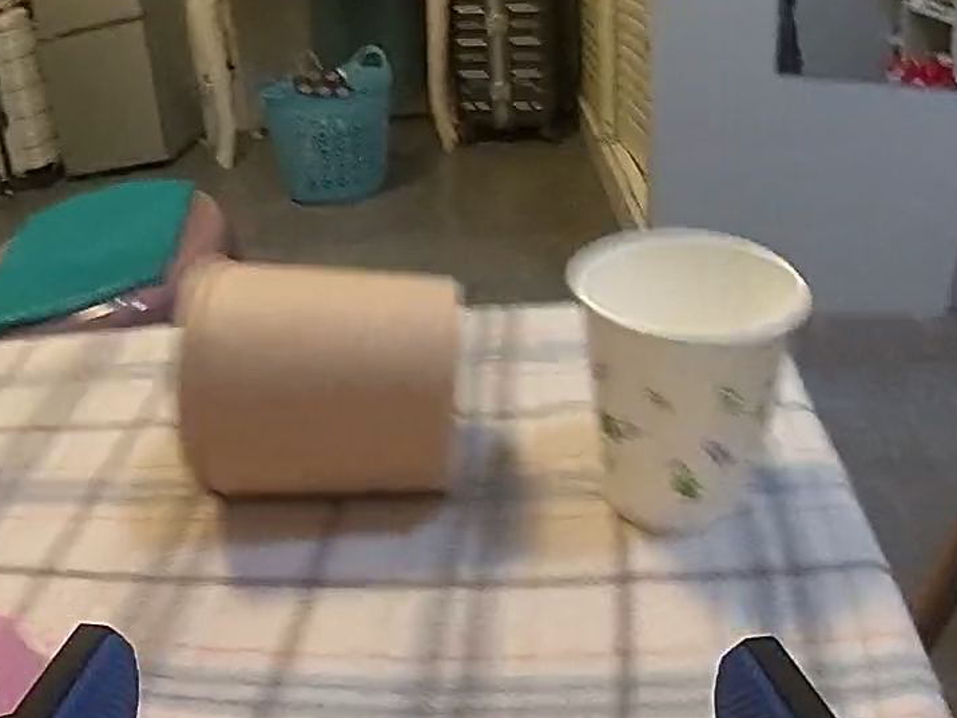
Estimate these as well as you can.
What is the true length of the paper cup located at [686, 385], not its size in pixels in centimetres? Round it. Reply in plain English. At full length, the paper cup located at [686, 385] measures close to 10 cm.
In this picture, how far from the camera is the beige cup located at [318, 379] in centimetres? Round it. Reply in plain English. The distance from the camera to the beige cup located at [318, 379] is 25 cm.
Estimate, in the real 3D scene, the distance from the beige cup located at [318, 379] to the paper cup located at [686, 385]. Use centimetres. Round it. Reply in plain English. The vector from the beige cup located at [318, 379] to the paper cup located at [686, 385] has a length of 11 cm.
